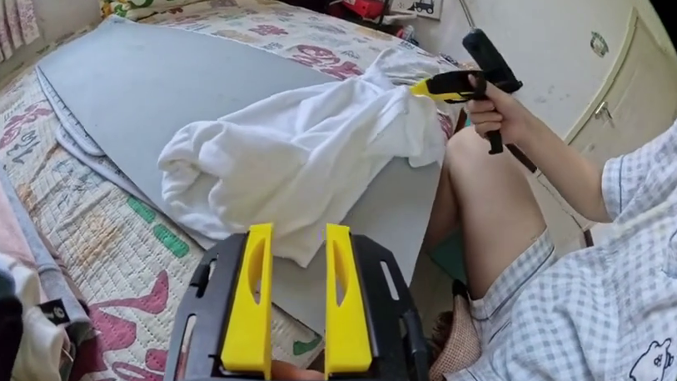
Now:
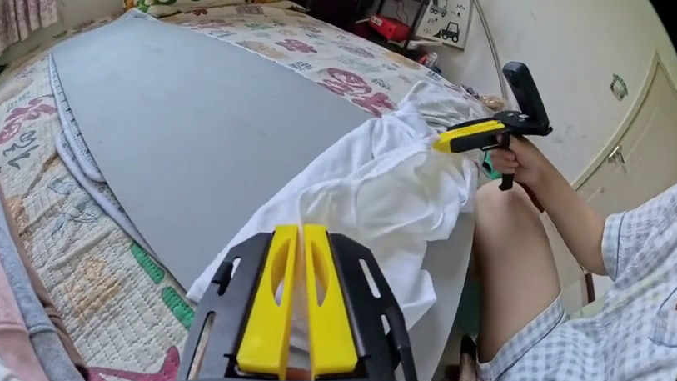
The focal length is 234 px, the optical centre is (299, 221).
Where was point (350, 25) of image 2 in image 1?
[325, 7]
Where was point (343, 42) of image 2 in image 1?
[315, 22]
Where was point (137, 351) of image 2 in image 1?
[132, 280]
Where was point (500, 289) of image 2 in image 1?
[481, 228]
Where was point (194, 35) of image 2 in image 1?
[172, 31]
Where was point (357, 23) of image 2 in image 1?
[331, 5]
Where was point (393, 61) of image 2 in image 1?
[365, 35]
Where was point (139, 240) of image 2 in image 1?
[135, 192]
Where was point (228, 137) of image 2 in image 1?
[206, 107]
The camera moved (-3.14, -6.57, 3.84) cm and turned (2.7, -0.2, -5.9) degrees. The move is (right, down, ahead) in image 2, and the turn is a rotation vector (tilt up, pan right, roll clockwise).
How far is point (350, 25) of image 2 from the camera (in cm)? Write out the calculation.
In image 1: (325, 7)
Lens distortion: too large to triangulate
Estimated depth ≈ 159.7 cm
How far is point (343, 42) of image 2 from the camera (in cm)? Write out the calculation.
In image 1: (315, 22)
Lens distortion: too large to triangulate
Estimated depth ≈ 87.0 cm
